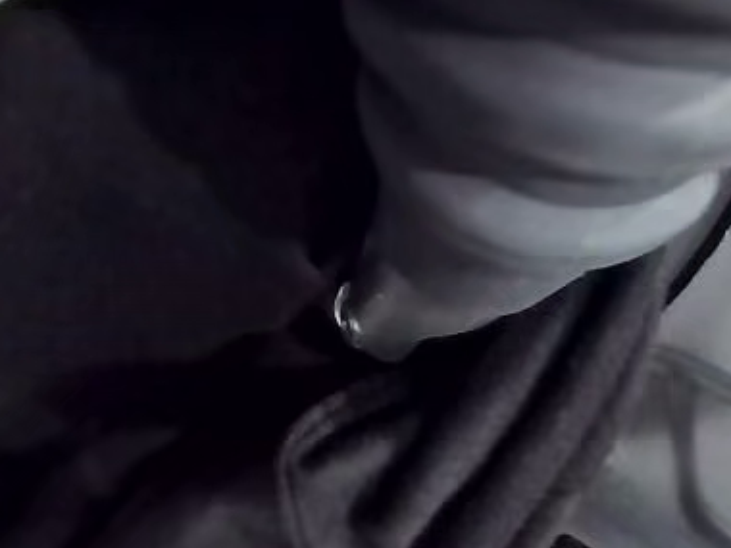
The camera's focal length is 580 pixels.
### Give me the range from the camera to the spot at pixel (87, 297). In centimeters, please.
10.4 centimeters

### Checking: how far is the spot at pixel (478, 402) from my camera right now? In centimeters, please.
8.6 centimeters

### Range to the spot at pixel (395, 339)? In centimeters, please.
9.1 centimeters

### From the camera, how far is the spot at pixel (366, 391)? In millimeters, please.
92 millimeters

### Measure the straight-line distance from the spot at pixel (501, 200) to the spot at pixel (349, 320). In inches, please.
1.5 inches

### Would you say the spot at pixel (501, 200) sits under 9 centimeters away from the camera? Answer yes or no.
Yes

